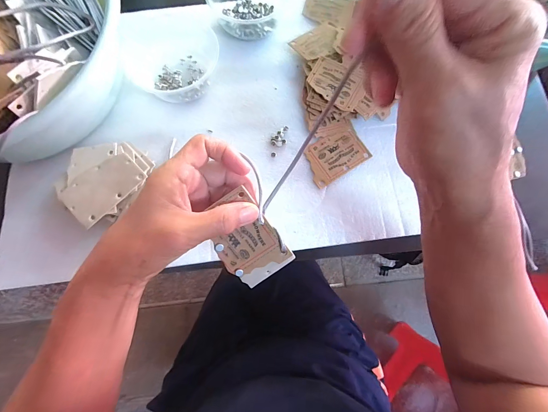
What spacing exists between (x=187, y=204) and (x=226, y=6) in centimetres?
33.6

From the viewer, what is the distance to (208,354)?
42.2cm

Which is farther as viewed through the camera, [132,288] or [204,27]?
[204,27]

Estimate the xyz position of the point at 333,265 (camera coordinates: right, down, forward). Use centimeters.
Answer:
(23.7, 23.5, 104.9)

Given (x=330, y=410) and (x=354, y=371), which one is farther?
(x=354, y=371)

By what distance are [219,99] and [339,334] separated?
15.69 inches

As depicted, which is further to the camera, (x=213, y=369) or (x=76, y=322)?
(x=213, y=369)

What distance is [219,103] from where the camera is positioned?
13.93 inches

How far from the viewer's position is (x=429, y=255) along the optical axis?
0.700 feet

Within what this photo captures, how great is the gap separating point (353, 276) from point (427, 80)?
1.00 metres

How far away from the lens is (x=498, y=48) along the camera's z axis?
113 millimetres

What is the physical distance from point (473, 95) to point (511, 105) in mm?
22

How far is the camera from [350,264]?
103.9 cm

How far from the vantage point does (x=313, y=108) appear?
33.8cm

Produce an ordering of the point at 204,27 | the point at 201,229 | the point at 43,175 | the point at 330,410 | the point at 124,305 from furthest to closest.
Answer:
the point at 204,27, the point at 43,175, the point at 330,410, the point at 124,305, the point at 201,229

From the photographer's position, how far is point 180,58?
0.37 metres

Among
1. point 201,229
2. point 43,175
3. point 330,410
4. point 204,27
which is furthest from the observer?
point 204,27

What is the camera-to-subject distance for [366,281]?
1020mm

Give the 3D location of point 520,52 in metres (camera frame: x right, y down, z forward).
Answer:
(0.105, -0.065, 0.111)

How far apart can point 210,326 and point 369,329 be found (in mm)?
746

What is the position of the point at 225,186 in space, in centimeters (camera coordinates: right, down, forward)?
(-4.4, -1.8, 24.4)

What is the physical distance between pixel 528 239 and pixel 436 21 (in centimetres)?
32.1

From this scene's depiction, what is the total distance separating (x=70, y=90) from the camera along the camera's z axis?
25.4cm
